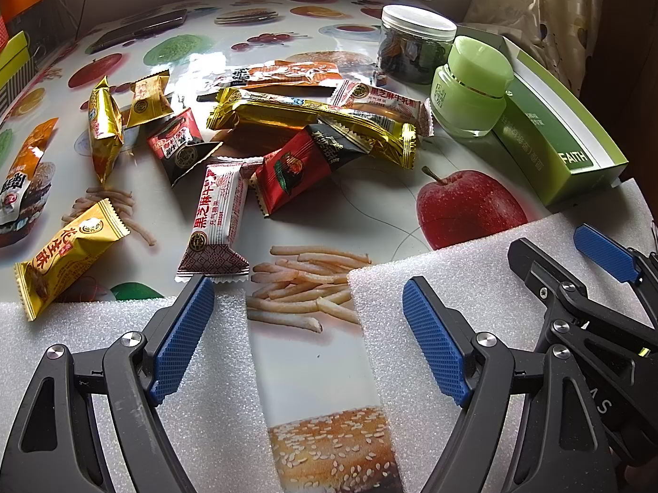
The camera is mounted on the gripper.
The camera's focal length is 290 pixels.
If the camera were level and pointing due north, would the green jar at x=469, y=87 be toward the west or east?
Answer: East
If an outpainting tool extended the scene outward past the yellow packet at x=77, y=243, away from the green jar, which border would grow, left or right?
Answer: Left
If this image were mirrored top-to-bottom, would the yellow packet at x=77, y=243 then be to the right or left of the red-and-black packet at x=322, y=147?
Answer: Left
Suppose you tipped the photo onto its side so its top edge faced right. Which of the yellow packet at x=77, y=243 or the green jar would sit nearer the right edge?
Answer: The green jar
